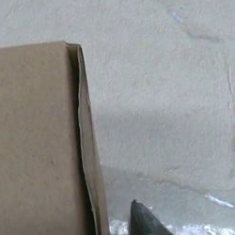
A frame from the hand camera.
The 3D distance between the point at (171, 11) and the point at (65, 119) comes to 146 millimeters.
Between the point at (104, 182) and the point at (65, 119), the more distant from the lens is the point at (104, 182).
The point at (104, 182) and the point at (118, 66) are 61 millimeters apart.
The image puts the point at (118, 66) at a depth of 191 millimeters.
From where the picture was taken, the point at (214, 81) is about 187 millimeters away.
